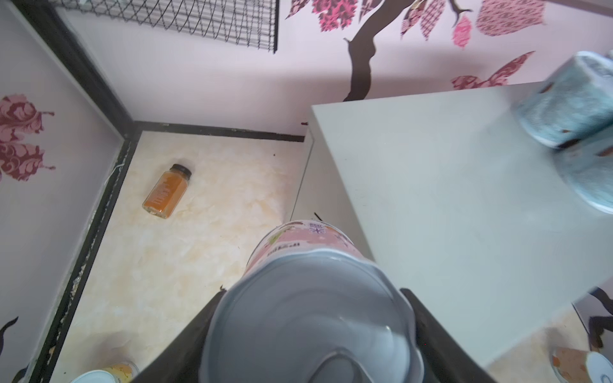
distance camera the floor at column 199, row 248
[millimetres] It's 447 millimetres away.
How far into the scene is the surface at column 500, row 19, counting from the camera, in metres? Approximately 0.440 metres.
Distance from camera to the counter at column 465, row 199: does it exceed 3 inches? Yes.
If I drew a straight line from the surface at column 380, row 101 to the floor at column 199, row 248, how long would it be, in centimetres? 43.0 centimetres or so.
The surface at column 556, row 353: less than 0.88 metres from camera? Yes.
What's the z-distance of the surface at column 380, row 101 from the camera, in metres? It's about 0.222 metres away.
